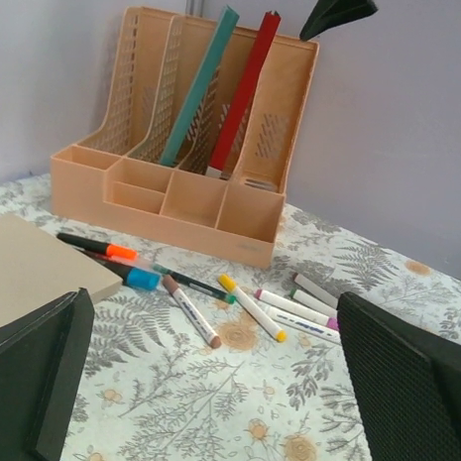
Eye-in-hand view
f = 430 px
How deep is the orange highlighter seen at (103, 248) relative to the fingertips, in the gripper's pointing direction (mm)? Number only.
264
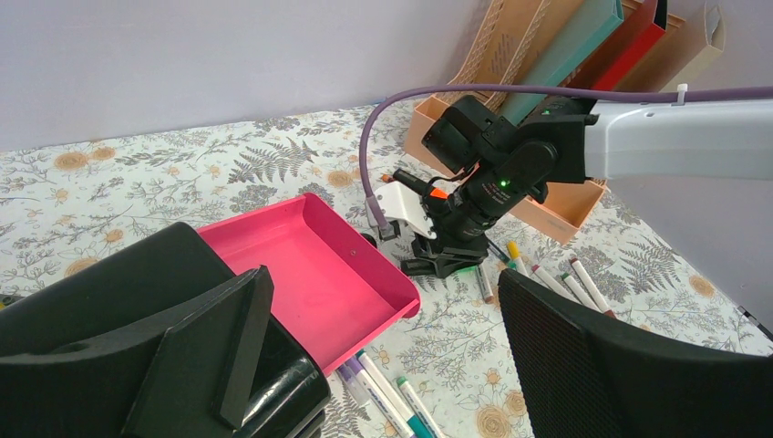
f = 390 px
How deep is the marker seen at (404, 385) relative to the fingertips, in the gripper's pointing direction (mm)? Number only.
61
